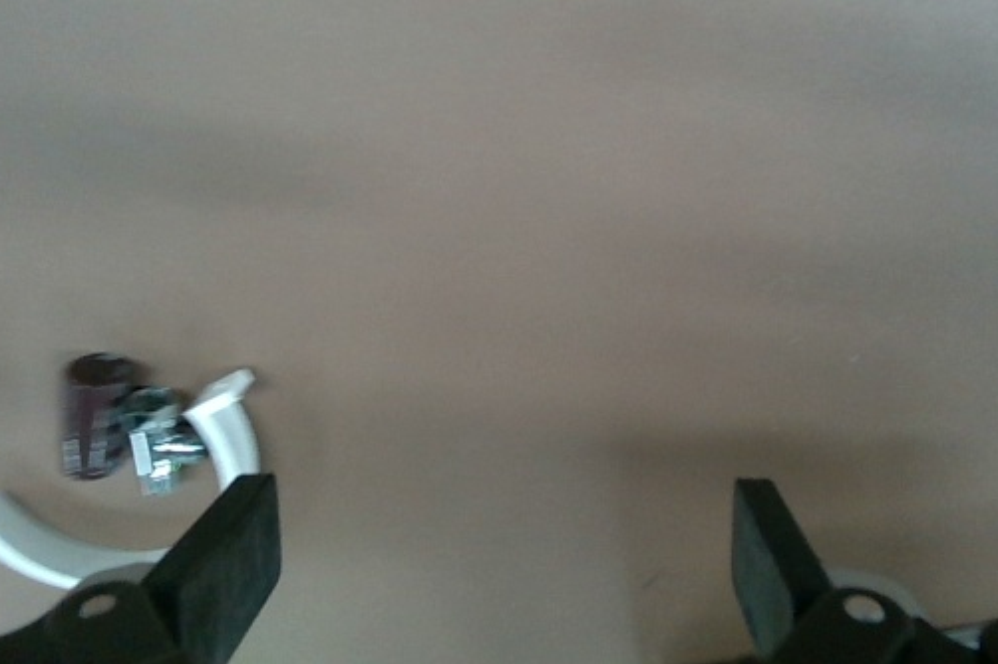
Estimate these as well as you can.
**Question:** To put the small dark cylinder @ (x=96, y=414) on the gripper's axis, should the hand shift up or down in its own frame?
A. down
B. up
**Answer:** A.

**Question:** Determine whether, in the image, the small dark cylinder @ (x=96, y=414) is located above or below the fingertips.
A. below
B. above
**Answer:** B.

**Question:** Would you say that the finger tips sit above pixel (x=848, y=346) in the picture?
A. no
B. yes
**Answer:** A.

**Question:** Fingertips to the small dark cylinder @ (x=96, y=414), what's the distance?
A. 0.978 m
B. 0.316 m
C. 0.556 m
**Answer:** B.

